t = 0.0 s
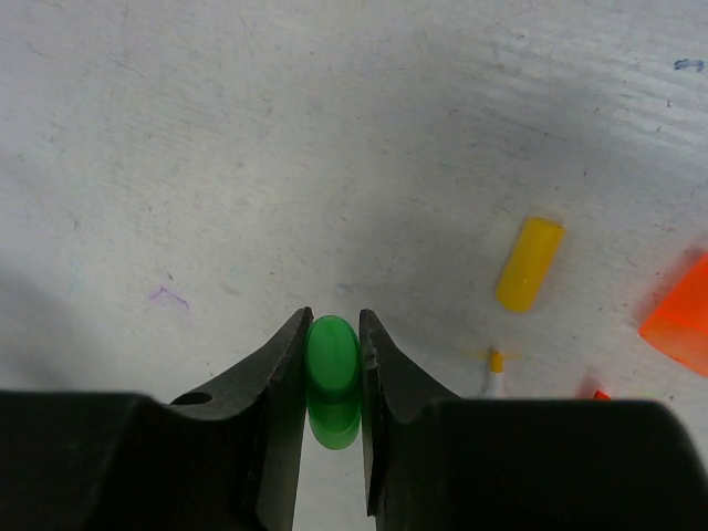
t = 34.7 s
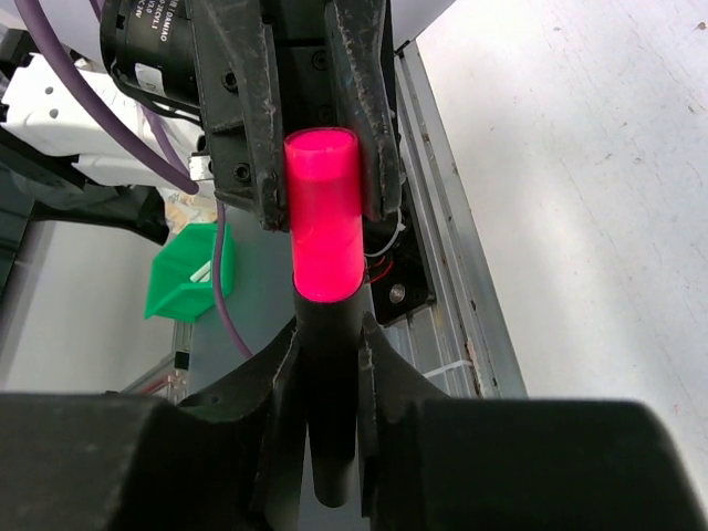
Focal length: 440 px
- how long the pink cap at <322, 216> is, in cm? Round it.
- 4 centimetres
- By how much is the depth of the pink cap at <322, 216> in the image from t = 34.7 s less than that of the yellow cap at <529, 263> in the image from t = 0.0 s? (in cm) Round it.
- 6 centimetres
